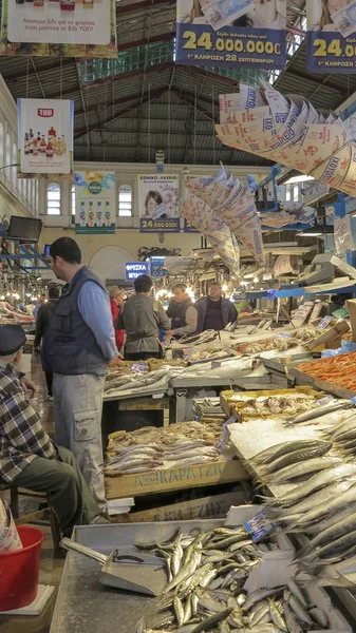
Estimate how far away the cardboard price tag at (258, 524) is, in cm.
276.0
